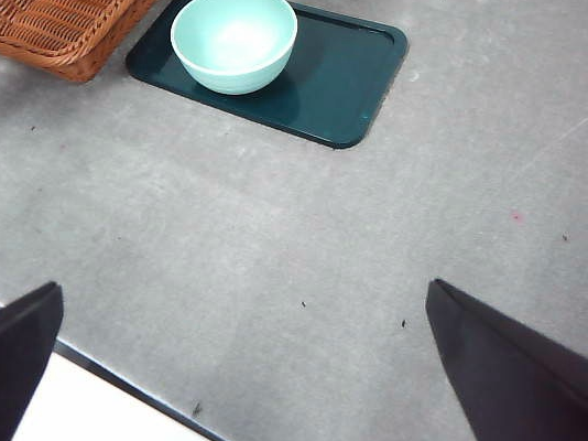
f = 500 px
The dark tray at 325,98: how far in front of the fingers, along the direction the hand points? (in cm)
approximately 37.5 centimetres
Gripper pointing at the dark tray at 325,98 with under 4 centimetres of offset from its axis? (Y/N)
N
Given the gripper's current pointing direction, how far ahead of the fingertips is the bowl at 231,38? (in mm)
approximately 430 millimetres
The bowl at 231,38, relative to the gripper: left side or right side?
left
